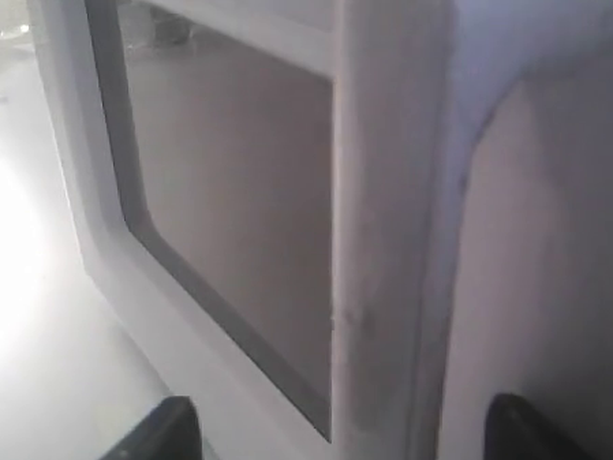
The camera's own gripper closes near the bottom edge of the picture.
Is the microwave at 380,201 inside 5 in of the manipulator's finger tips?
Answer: Yep.
